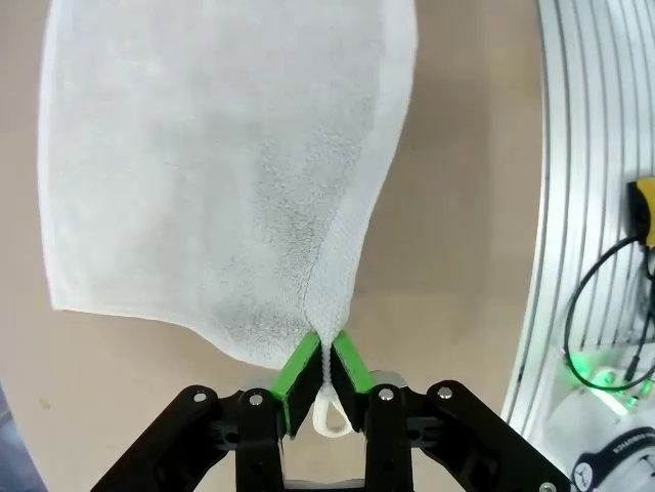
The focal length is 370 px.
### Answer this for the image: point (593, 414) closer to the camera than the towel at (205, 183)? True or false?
false

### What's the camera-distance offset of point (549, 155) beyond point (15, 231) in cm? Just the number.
7.2

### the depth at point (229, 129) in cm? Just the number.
23.7

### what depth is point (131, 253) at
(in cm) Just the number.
27.6

